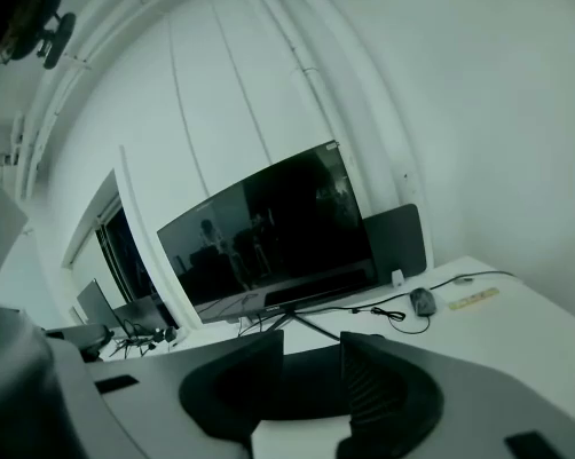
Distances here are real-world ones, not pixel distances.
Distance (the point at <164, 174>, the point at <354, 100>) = 34.7 in
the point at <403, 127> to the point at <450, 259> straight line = 21.2 in
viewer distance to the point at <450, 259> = 19.9 in
